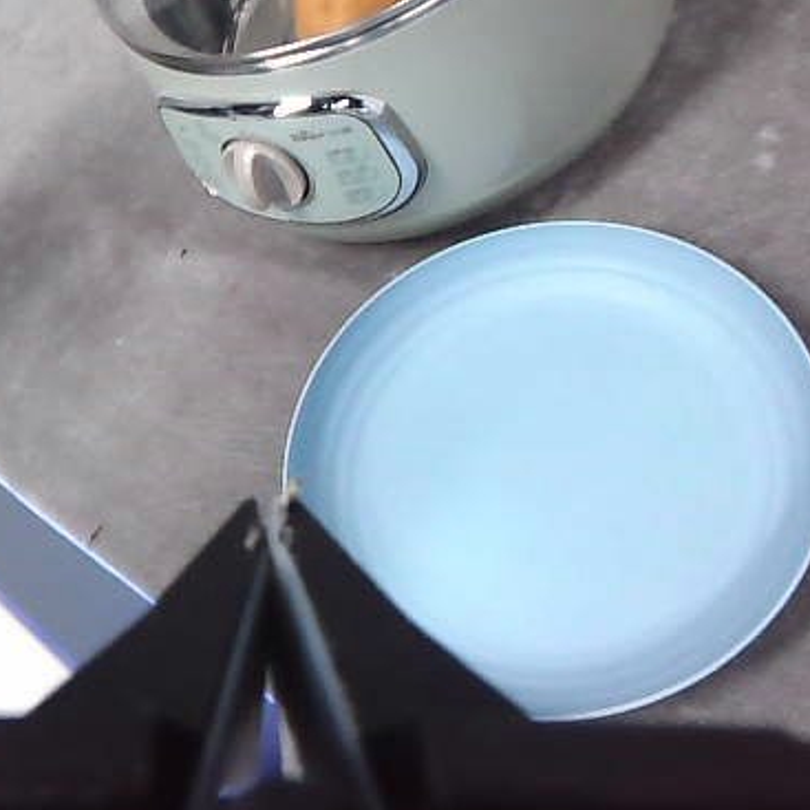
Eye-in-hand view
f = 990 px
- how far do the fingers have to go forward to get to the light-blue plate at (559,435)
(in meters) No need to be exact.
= 0.23
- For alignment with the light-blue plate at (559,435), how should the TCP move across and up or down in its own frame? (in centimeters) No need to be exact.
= 11 right, 11 down
